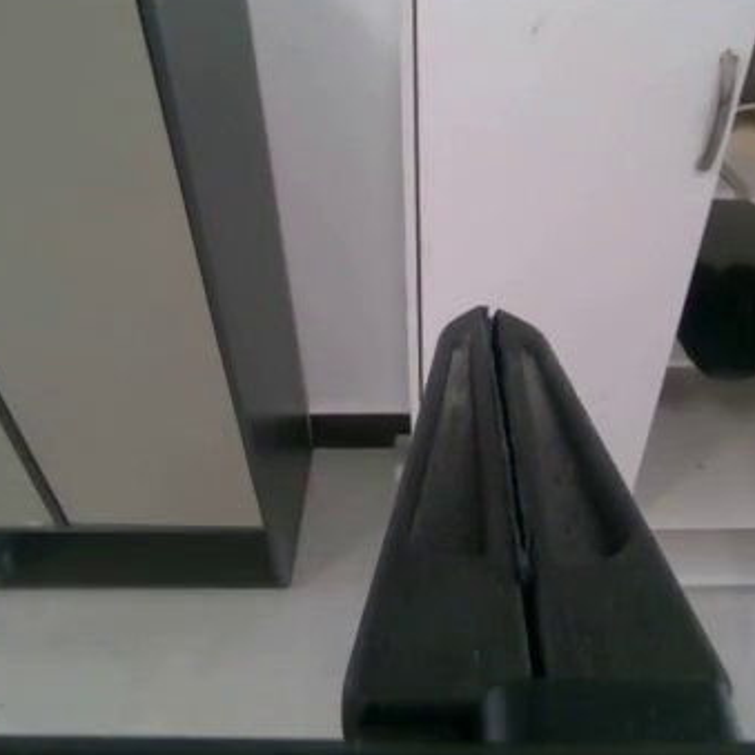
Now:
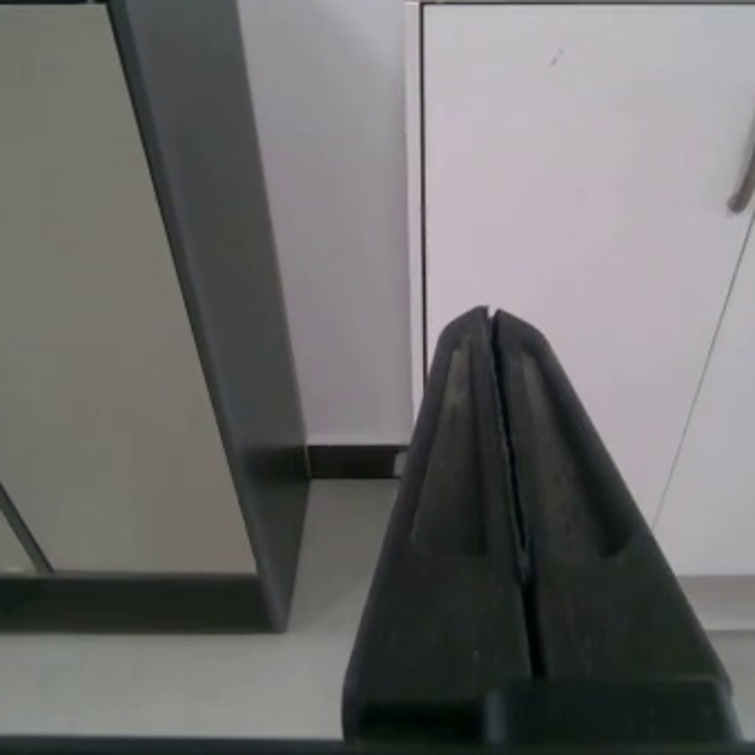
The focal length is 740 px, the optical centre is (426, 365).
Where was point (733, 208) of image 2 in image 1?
[700, 168]
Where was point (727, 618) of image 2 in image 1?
[704, 574]
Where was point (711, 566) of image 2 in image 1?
[687, 521]
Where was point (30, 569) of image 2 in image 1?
[48, 522]
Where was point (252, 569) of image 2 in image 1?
[259, 524]
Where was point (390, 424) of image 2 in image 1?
[388, 393]
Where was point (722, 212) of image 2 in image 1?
[690, 173]
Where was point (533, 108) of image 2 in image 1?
[515, 74]
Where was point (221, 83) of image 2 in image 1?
[230, 59]
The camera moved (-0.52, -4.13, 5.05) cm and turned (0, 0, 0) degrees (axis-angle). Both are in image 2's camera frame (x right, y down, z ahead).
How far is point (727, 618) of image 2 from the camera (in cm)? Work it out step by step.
Same point in image 1: (704, 574)
Lens distortion: small
With the camera's turn undone = (704, 574) rotated by (0, 0, 0) degrees = (704, 574)
Parallax in y = 574 − 618 = -44 px
Pixels from centre = 574 − 365 = 209 px
Depth = (focal length × move down − pixels from centre × move ahead) ÷ parallax = (740 × (-4.13) − 209 × 5.05) ÷ (-44) = (-3056.2 − 1055.45) ÷ (-44) = -4111.65 ÷ (-44) = 93.4 cm
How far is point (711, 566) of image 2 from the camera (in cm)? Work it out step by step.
Same point in image 1: (687, 521)
Lens distortion: small
With the camera's turn undone = (687, 521) rotated by (0, 0, 0) degrees = (687, 521)
Parallax in y = 521 − 566 = -45 px
Pixels from centre = 521 − 365 = 156 px
Depth = (focal length × move down − pixels from centre × move ahead) ÷ parallax = (740 × (-4.13) − 156 × 5.05) ÷ (-45) = (-3056.2 − 787.8) ÷ (-45) = -3844 ÷ (-45) = 85.4 cm
